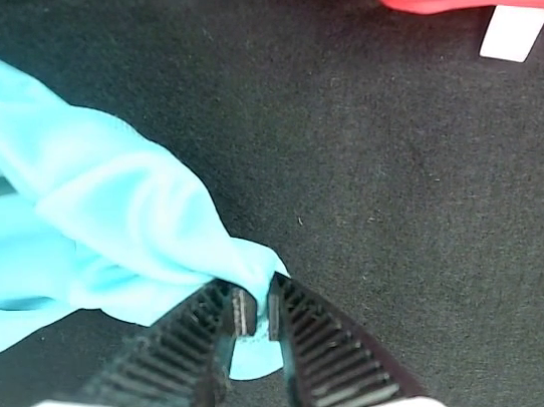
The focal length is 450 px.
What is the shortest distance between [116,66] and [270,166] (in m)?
0.063

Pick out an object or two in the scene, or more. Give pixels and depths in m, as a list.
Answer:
- teal shirt [109, 236]: 0.130 m

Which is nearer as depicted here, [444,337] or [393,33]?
[393,33]

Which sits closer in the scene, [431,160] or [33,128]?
[33,128]

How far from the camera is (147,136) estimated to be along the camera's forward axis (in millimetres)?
167

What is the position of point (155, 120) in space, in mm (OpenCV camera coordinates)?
(-42, -30, 164)

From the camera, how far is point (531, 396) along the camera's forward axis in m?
0.201

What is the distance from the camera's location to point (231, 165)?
0.169 meters

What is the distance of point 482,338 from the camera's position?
0.192 meters

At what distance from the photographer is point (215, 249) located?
0.423 feet

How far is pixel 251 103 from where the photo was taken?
0.527 feet

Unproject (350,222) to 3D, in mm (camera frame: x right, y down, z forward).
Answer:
(30, 7, 176)

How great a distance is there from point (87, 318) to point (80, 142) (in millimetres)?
101

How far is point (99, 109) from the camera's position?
164mm

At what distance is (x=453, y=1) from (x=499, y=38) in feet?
0.118

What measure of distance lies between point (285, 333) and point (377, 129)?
87 millimetres

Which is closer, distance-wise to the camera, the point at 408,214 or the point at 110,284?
the point at 110,284

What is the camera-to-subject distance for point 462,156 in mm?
164
